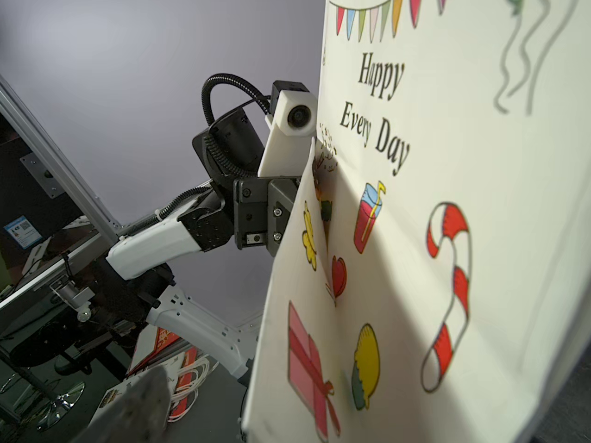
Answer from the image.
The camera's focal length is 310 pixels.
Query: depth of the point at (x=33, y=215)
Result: Estimated at 799 mm.
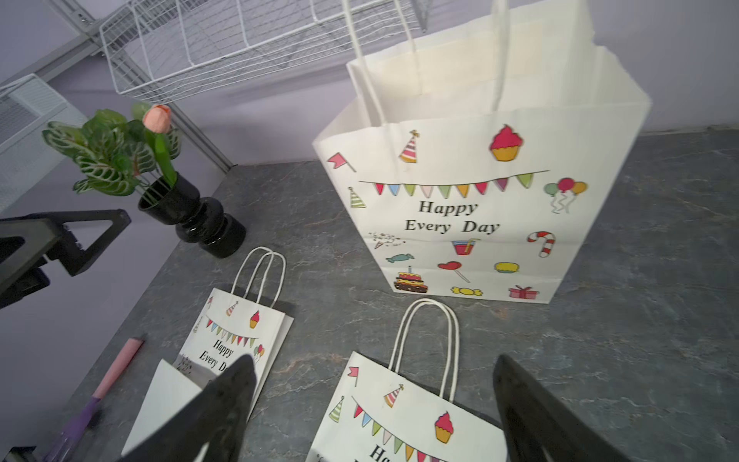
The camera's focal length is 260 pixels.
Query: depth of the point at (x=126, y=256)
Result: Estimated at 628 mm.
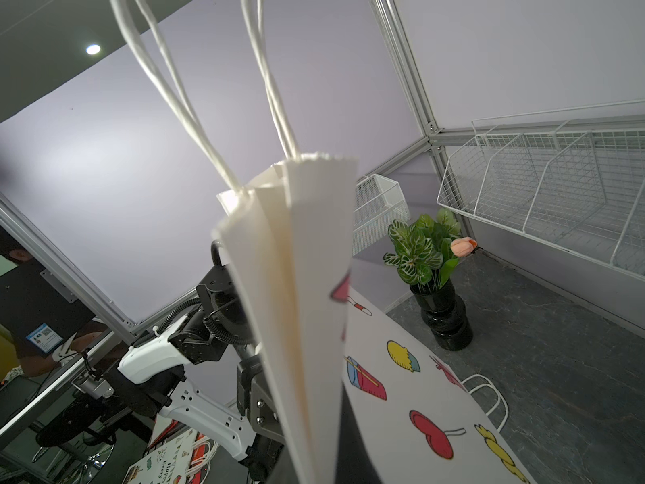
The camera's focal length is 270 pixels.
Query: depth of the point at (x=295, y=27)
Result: Estimated at 648 mm.
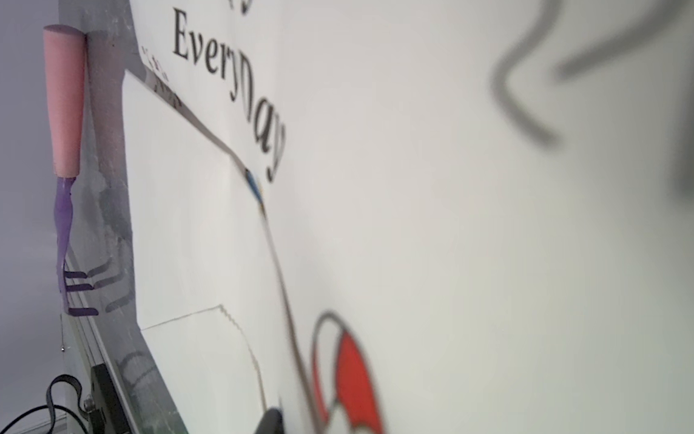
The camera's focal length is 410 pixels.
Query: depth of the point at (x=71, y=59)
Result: Estimated at 271 mm.
